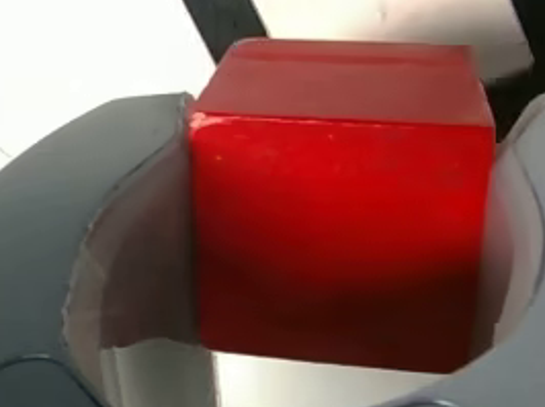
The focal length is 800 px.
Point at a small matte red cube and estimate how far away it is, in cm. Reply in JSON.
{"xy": [339, 154], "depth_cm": 10.5}
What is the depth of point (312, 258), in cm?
11.2
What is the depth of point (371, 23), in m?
0.22
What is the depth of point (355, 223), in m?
0.11
